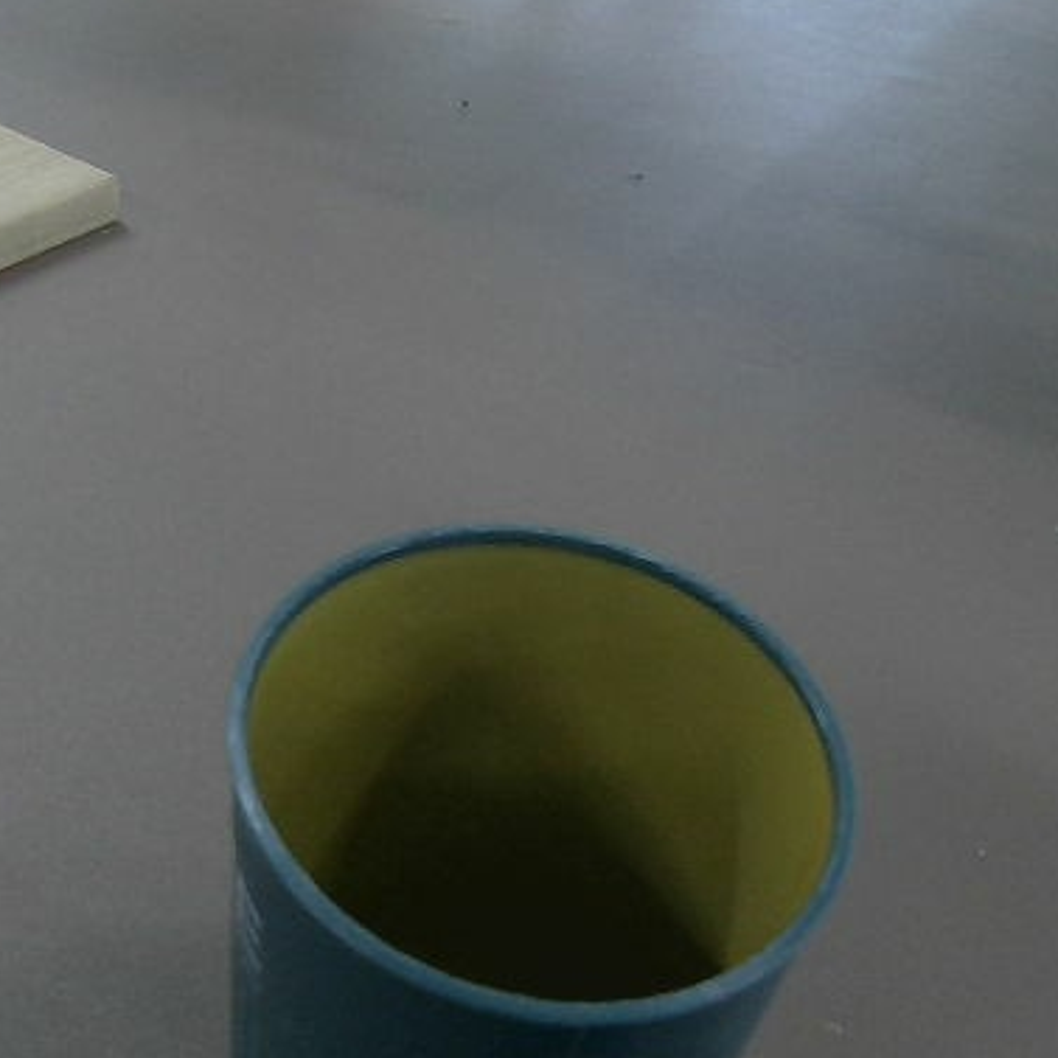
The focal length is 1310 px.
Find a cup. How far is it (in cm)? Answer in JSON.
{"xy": [545, 792], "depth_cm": 22.3}
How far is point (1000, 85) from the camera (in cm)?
72.3
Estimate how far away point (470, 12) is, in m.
0.703
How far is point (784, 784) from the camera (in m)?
0.185
